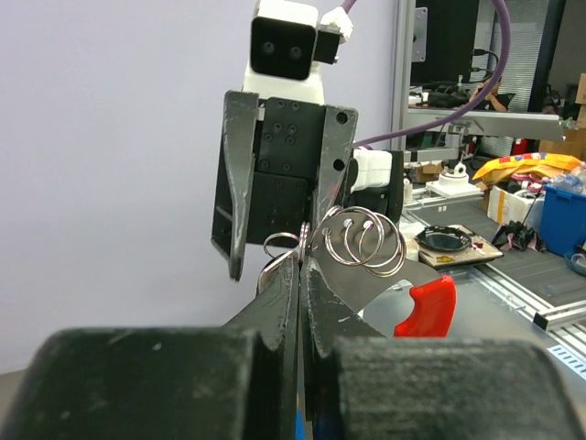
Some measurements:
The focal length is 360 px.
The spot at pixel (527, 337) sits 71.9 centimetres from the camera.
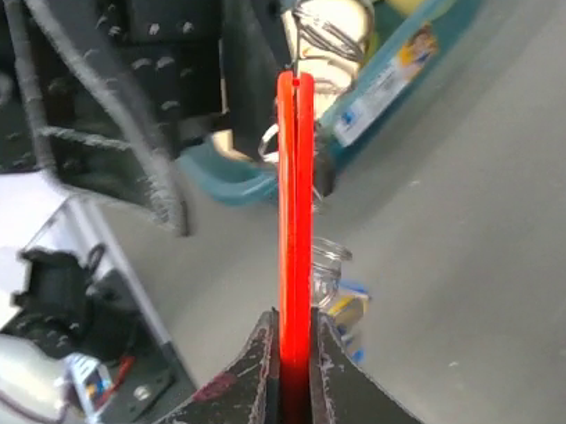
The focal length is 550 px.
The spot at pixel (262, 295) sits 53.3 centimetres from the camera.
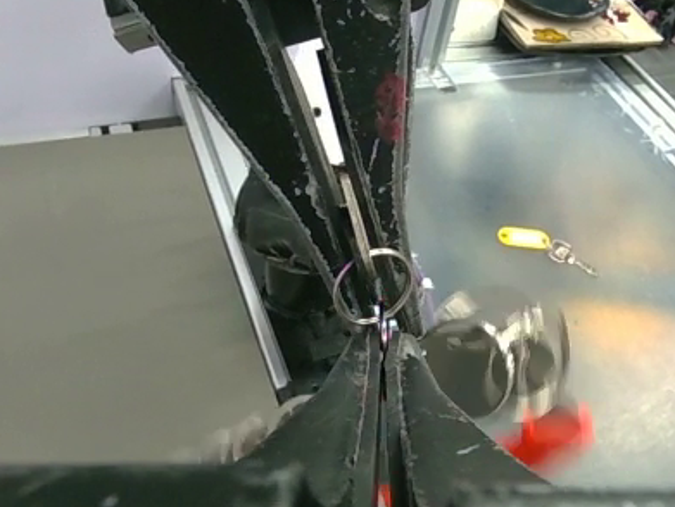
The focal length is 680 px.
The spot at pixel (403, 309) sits 14.4 centimetres from the camera.
